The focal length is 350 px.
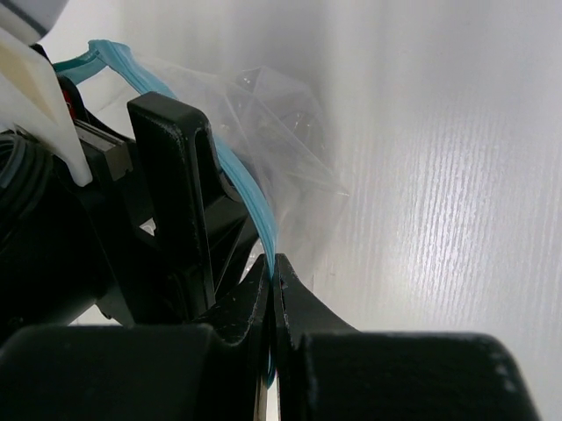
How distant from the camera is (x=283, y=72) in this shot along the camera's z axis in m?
0.214

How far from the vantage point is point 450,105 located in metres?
0.195

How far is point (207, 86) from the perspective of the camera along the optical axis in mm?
226

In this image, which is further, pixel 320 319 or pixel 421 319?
pixel 421 319

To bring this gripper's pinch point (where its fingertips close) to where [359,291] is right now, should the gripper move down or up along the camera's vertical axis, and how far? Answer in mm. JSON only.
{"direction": "down", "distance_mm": 32}

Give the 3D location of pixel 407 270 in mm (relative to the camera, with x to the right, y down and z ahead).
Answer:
(80, 36, 218)

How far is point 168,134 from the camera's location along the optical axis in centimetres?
9.0

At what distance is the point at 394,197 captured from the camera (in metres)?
0.211

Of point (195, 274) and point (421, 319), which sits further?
point (421, 319)

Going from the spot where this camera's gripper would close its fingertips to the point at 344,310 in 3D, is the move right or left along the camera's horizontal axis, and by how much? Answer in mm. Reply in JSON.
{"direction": "right", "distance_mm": 47}

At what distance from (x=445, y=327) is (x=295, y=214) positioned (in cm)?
12.0

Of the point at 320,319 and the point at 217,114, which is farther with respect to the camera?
the point at 217,114

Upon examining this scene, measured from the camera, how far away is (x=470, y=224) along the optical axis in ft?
0.670

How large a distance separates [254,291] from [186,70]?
182 mm

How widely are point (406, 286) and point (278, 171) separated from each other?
0.110m

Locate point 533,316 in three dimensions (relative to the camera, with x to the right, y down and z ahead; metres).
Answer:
(0.152, 0.062, 0.205)

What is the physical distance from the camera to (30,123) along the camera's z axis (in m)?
0.089

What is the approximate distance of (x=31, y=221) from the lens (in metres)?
0.090

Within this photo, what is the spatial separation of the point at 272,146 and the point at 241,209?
0.093 m

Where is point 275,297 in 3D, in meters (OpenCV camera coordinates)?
(-0.002, 0.024, 0.097)

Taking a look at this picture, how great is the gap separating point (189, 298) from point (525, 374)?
21.8cm

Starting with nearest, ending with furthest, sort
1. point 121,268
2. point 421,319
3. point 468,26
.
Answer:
1. point 121,268
2. point 468,26
3. point 421,319

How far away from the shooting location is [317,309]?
0.089 meters

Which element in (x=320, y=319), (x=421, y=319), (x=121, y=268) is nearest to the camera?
(x=320, y=319)

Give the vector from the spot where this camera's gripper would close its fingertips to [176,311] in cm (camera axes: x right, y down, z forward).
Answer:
(-3.5, 1.6, -2.2)

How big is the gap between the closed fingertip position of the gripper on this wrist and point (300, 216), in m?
0.082

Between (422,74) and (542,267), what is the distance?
0.132 metres
